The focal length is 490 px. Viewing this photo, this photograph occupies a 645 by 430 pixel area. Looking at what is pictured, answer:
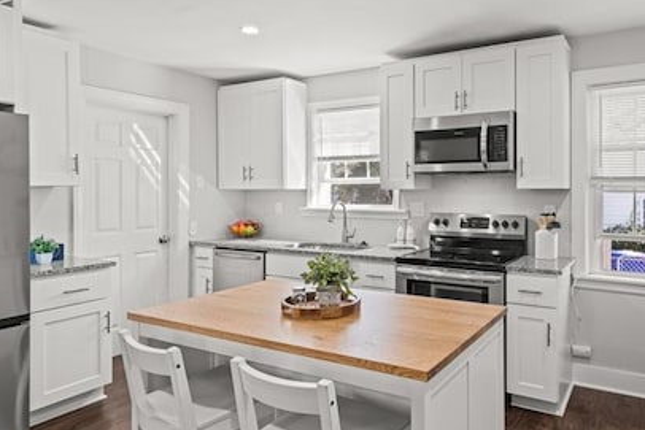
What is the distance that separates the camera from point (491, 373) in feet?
6.27

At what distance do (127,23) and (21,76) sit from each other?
29.3 inches

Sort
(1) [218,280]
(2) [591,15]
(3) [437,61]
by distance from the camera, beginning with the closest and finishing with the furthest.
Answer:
1. (2) [591,15]
2. (3) [437,61]
3. (1) [218,280]

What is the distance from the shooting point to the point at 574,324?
3.43 m

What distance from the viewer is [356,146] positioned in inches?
181

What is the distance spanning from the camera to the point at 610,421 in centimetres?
287

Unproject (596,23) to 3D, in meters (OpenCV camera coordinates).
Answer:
(1.85, -1.30, 3.05)

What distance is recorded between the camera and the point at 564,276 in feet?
10.2

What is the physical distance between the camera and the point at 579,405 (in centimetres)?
312

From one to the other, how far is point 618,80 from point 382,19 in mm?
1720

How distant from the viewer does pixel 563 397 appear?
10.2 ft

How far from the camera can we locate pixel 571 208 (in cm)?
344

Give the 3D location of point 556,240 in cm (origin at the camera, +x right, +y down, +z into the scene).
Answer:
(170, 18, 336)

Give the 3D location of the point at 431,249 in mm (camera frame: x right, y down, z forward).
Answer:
(893, 280, 3890)

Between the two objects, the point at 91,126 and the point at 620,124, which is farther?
the point at 91,126

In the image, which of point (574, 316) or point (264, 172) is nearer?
point (574, 316)

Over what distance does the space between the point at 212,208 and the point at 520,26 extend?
10.9ft

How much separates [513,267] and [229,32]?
8.42 ft

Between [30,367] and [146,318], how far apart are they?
1.44 meters

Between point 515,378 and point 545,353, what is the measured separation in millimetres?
272

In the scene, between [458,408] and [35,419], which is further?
[35,419]

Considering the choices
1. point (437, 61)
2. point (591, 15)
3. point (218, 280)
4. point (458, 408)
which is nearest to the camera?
point (458, 408)

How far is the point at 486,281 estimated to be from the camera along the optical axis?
3137 mm
